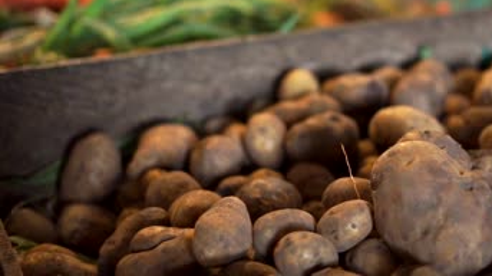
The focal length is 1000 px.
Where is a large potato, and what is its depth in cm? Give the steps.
Position in the image: (91, 170)
Opposite edges: (72, 201), (109, 138)
Span in the image = sqrt((109 - 72)^2 + (201 - 138)^2) = 73 px
Actual span: about 7.6 cm
Distance from the camera = focal length * actual span / span in the image = 1000 * 7.6 / 73 = 104.1 cm
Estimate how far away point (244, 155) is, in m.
1.058
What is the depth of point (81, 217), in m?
0.990
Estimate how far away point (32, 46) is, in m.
1.183
